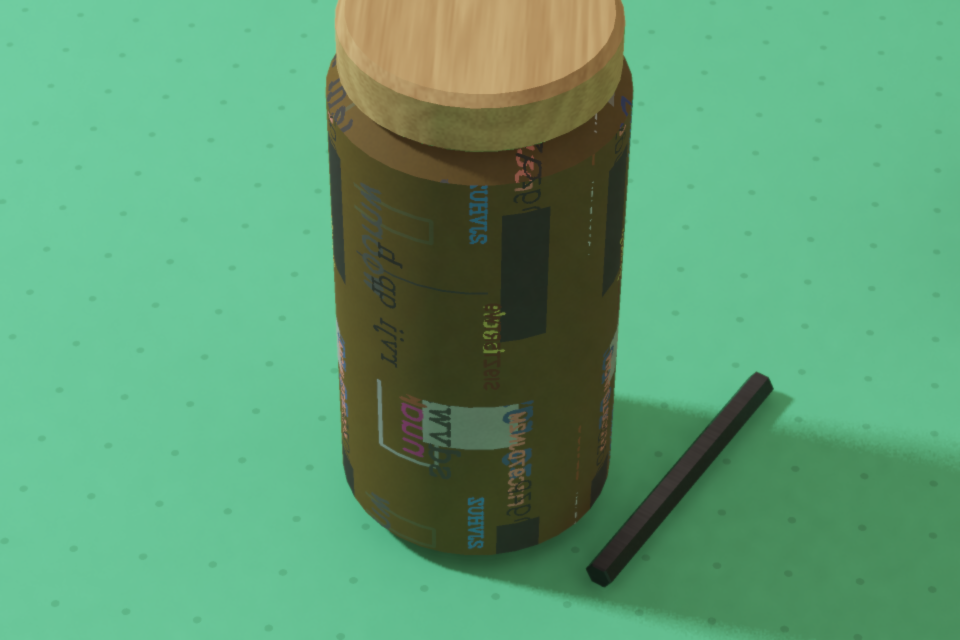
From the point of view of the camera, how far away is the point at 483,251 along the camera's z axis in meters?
0.518

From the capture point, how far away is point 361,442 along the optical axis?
1.900 feet

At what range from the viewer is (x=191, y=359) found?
0.640m

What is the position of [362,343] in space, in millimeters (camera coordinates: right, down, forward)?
(-26, 5, 554)

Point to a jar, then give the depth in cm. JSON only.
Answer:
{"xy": [478, 261], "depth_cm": 52.0}

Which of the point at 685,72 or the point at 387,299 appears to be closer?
the point at 387,299

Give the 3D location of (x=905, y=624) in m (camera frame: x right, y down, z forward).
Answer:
(0.099, 0.071, 0.580)

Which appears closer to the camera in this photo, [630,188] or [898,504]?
[898,504]

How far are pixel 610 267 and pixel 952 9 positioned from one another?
24.5 cm

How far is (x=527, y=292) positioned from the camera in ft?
1.735

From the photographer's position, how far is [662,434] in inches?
24.50

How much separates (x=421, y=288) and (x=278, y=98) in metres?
0.200

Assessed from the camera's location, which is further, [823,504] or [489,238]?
[823,504]

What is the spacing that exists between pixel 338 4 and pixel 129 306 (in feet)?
0.530

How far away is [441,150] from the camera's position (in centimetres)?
50.6

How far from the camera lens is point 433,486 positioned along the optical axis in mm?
571

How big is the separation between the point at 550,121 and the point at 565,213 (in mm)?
24

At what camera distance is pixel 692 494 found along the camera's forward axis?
1.995 feet
